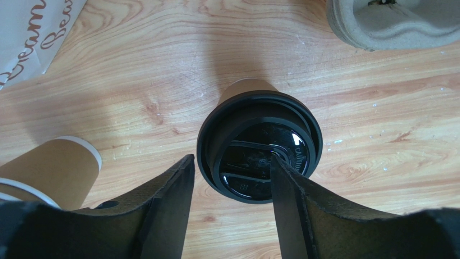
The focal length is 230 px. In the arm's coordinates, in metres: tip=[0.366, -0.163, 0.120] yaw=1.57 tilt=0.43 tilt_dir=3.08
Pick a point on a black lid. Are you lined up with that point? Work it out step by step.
Black lid: pixel (259, 154)
Going straight down, the gripper lands at: (232, 160)
Gap right in the picture ≈ 0.017 m
Gap up in the picture ≈ 0.004 m
Picture right, in the arm's axes = (cos(yaw), sin(yaw)) = (cos(1.57), sin(1.57)) = (0.001, 1.000)
Picture up, in the arm's axes = (-sin(yaw), cos(yaw)) = (-1.000, 0.001)
Move = gap right × picture right + gap up × picture up = 0.017 × (0.001, 1.000) + 0.004 × (-1.000, 0.001) = (-0.004, 0.017) m
New position = tip + move = (0.366, -0.163) + (-0.004, 0.017) = (0.362, -0.146) m
Length of the move = √((-0.004)² + 0.017²) = 0.017 m
Lined up (within 0.02 m)? 0.017 < 0.02, so yes
